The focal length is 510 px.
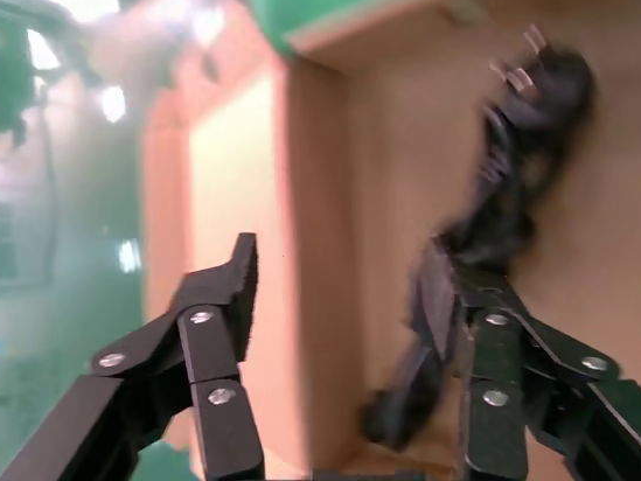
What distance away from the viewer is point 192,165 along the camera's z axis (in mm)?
390

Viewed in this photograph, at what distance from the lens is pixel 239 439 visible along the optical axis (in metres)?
0.085

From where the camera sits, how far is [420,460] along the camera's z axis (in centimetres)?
27.5

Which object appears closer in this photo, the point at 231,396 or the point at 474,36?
the point at 231,396

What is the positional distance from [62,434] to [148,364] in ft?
0.077

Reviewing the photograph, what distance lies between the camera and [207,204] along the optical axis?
1.230ft

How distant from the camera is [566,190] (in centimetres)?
23.7

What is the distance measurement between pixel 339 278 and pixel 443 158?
0.291 feet

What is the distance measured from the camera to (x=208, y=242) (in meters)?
0.372

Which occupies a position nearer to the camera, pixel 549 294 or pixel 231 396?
pixel 231 396

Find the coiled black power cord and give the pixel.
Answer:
(521, 169)

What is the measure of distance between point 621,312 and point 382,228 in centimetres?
12.5

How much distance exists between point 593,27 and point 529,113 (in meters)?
0.057

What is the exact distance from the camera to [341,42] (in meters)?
0.276

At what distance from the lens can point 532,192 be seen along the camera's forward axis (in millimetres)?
236

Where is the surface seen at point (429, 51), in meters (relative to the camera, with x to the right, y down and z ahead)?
(0.059, -0.102, 0.277)

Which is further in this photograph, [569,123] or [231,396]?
[569,123]

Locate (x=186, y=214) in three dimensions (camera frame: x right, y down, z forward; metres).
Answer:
(-0.104, -0.020, 0.392)
